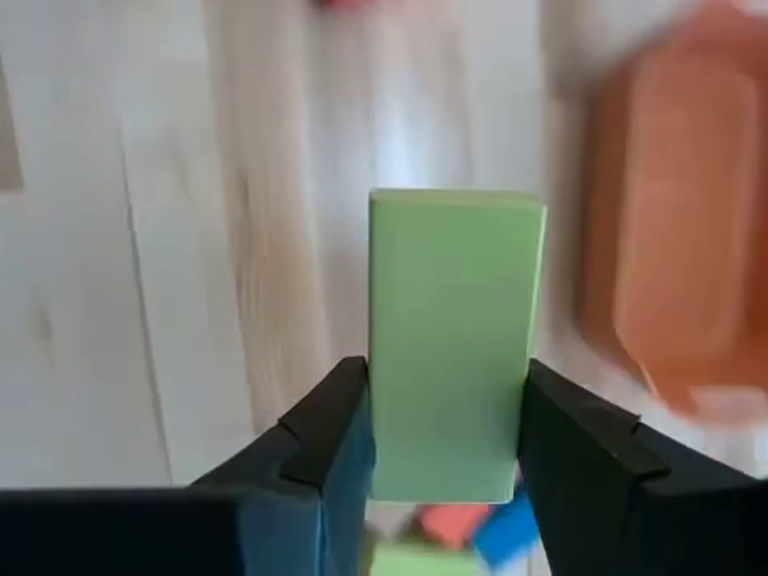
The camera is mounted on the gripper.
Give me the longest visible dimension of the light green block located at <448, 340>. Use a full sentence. Judging from the image, the light green block located at <448, 340> is about 6.2 centimeters long.
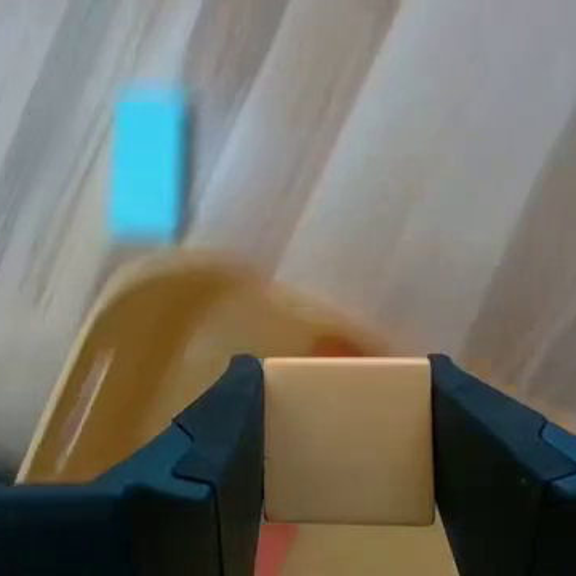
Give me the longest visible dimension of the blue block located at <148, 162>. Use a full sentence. Judging from the image, the blue block located at <148, 162> is about 7.3 centimeters long.
